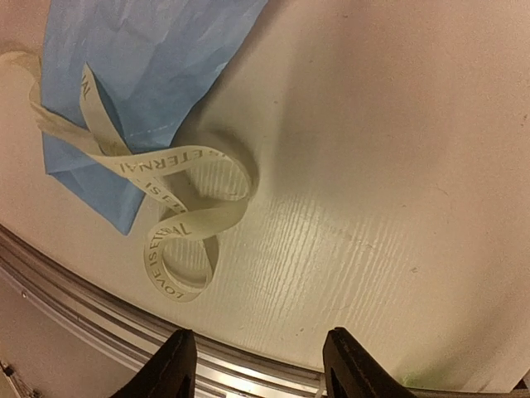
gripper aim correction toward the blue paper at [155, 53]: Left: 0.07 meters, up: 0.10 meters
TCP lateral offset to the cream lettered fabric ribbon: Left: 0.05 meters
TCP to the cream lettered fabric ribbon along tool axis: 0.12 meters
forward distance from the gripper tips along the approach axis to the blue paper: 0.12 meters
